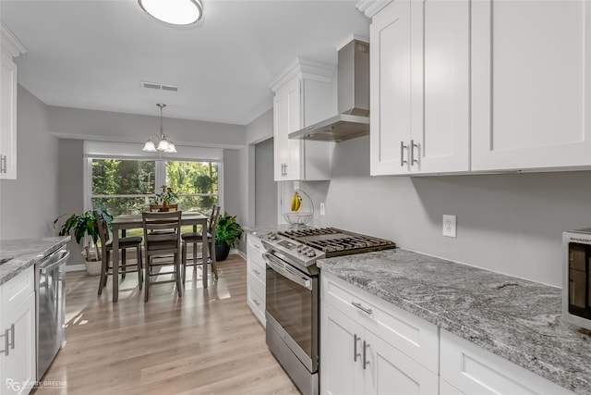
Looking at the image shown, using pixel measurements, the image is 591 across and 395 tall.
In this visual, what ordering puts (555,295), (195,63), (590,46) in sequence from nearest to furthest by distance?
(590,46)
(555,295)
(195,63)

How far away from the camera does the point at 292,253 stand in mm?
1877

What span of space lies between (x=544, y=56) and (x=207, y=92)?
323 cm

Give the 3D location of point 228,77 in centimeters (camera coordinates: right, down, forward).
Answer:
(-70, -125, 296)

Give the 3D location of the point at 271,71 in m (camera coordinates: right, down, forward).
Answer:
(-0.25, -1.26, 2.85)

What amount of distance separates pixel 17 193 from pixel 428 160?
4.00 m

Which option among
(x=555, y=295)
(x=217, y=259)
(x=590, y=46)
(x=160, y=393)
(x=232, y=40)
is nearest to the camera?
(x=590, y=46)

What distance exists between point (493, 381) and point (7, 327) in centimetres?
222

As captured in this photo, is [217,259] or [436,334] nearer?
[436,334]

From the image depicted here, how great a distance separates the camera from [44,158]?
150 inches

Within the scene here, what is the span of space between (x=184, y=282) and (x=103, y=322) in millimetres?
1153

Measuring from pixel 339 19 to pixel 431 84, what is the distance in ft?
3.20

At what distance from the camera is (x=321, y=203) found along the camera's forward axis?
117 inches

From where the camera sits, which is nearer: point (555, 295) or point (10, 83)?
point (555, 295)

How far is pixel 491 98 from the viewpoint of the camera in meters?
1.11

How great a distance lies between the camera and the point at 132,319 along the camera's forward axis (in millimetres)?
2910

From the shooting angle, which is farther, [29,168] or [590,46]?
[29,168]

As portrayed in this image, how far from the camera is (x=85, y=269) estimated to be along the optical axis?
4562 millimetres

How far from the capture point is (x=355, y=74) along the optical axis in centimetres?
205

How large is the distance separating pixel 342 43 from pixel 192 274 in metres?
3.75

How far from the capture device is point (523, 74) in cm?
101

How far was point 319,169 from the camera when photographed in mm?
2758

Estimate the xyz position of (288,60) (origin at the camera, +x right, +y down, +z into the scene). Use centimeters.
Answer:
(-6, -125, 259)
